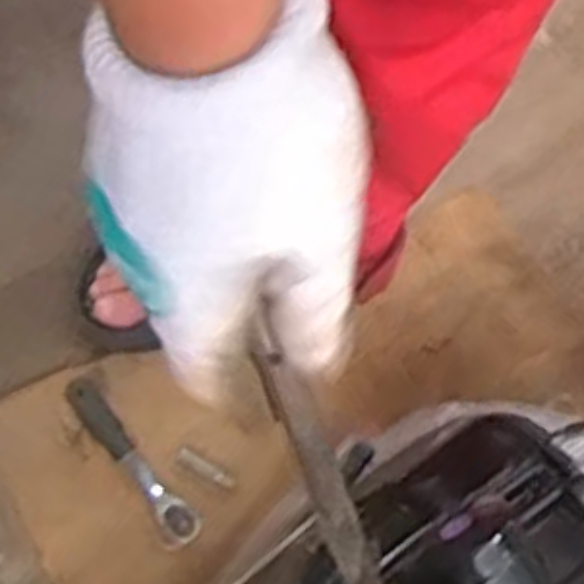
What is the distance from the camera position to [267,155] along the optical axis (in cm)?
32.2

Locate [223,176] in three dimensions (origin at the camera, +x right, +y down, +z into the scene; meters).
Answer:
(-0.018, -0.031, 0.323)

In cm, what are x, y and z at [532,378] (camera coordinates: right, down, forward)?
(20.0, 7.1, 97.1)

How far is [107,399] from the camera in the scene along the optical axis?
0.927 meters

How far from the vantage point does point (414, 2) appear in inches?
28.48

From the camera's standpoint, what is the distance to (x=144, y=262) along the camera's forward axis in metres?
0.347

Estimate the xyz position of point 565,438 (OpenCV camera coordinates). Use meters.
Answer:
(0.169, 0.090, 0.721)

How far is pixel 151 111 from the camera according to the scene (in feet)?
1.062

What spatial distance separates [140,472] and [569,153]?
49.4 centimetres

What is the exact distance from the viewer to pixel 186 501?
2.990ft

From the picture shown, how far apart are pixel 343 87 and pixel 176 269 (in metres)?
0.069

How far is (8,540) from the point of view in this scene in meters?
0.909

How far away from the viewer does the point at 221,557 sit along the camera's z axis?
899 mm

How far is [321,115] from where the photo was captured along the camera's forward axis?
12.82 inches

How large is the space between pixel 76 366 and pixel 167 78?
0.664 meters

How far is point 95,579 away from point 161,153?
0.635 metres
